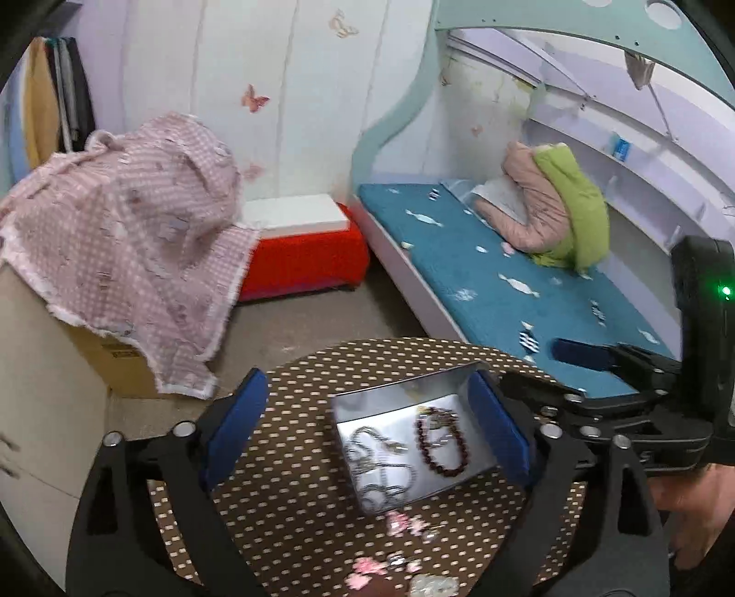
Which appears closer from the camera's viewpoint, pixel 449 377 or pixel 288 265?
pixel 449 377

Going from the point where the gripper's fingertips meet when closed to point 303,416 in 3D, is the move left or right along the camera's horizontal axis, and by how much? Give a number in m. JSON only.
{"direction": "left", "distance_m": 0.060}

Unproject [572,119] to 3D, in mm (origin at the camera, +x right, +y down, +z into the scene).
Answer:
(1240, -1069, 1107)

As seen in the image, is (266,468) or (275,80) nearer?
(266,468)

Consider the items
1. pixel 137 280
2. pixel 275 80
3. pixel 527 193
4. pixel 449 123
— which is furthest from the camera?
pixel 449 123

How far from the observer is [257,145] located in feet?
3.463

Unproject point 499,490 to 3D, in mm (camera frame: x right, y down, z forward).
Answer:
(128, 189, 203)

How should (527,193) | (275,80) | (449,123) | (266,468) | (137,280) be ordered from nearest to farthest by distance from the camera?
1. (266,468)
2. (137,280)
3. (275,80)
4. (527,193)
5. (449,123)

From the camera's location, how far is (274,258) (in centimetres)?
108.6

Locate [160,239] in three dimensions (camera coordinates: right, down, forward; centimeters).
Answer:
(-52.2, -14.0, 55.6)

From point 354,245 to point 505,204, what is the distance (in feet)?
2.463

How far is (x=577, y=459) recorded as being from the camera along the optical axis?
53 millimetres

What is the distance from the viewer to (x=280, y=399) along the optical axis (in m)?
0.252

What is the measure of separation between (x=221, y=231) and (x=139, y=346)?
545 millimetres

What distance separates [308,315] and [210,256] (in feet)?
1.680

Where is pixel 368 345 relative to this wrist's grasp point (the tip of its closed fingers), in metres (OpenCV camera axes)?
(0.001, 0.022, 0.186)

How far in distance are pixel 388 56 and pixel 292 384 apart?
4.516 ft

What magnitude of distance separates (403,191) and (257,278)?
83.9 cm

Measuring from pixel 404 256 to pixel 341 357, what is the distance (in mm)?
761

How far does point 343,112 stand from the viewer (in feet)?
3.583

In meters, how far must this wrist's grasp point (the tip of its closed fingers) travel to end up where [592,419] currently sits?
0.109

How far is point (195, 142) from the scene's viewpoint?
70.8cm

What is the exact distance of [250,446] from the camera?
0.211 metres

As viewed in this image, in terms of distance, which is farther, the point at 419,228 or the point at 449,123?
the point at 449,123

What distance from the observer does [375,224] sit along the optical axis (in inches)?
46.81

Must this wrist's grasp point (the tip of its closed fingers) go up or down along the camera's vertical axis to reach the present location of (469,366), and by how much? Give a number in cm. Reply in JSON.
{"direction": "down", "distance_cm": 2.9}

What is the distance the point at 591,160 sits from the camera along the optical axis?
1.067m
